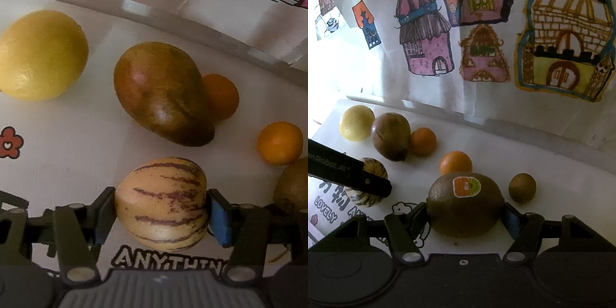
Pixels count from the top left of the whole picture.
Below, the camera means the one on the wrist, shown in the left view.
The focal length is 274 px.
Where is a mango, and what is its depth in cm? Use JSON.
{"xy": [162, 92], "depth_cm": 14.9}
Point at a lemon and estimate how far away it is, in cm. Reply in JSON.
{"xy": [40, 54], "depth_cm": 13.5}
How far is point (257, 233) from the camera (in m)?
0.079
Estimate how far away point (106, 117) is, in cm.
18.2
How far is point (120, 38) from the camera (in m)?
0.200
